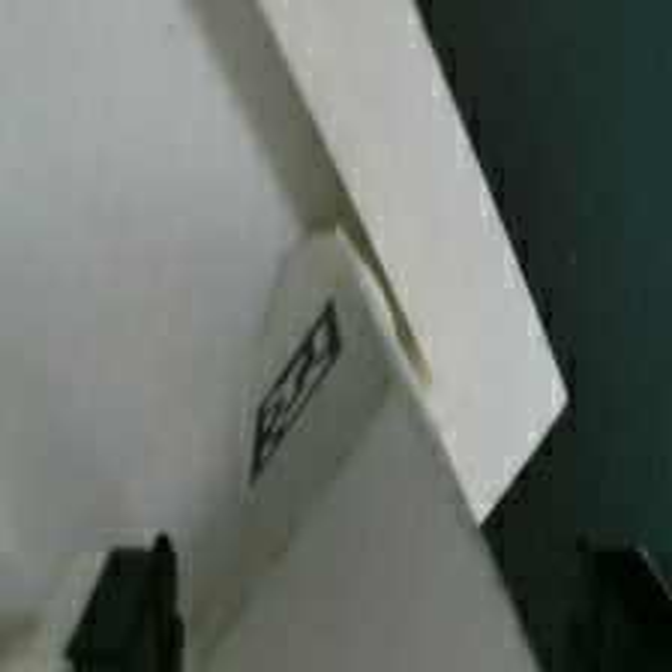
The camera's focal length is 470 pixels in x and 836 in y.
pixel x=577, y=247 depth beyond pixel x=58, y=73	24 millimetres
nearest to cam (pixel x=64, y=412|pixel x=412, y=145)	pixel x=412, y=145
deeper object, pixel x=457, y=355 vs pixel x=607, y=310	pixel x=607, y=310
pixel x=448, y=112 distance from viewpoint	113 millimetres
